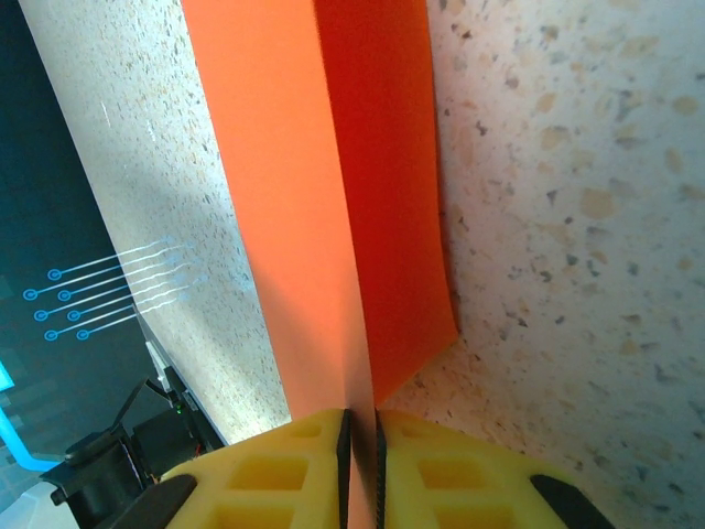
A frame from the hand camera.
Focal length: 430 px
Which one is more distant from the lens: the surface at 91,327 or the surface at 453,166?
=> The surface at 91,327
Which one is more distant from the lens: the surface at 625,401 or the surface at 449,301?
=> The surface at 449,301
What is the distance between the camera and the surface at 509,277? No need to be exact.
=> ~7 cm
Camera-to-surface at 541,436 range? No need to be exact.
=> ~8 cm
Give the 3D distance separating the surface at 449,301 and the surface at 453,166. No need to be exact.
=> ~3 cm
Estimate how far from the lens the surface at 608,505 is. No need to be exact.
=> ~7 cm
